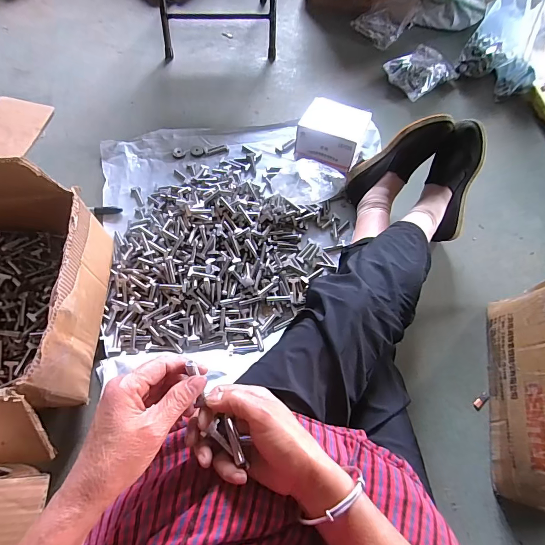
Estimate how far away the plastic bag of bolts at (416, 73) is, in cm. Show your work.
Opposite edges: (390, 84), (442, 54)
True span ≈ 17.2 cm
Apparent span = √((442 − 390)² + (84 − 54)²) = 60 px
Focal length ≈ 350 px
Depth = focal length × true span / apparent span = 350 × 17.2 / 60 = 100.3 cm
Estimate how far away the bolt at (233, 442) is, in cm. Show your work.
Opposite edges: (228, 416), (241, 468)
True span ≈ 4.8 cm
Apparent span = √((241 − 228)² + (468 − 416)²) = 54 px
Depth = focal length × true span / apparent span = 350 × 4.8 / 54 = 31.1 cm
